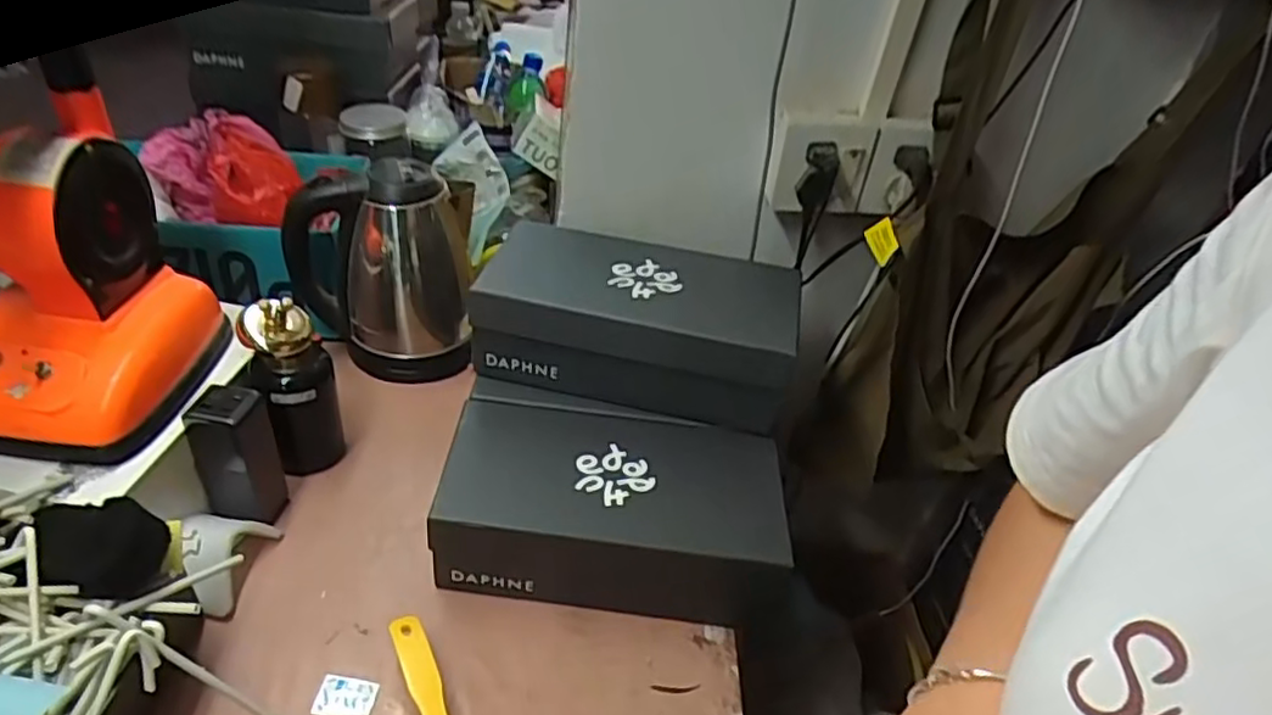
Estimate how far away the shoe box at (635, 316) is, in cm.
75.7
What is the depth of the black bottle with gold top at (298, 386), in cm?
72.7
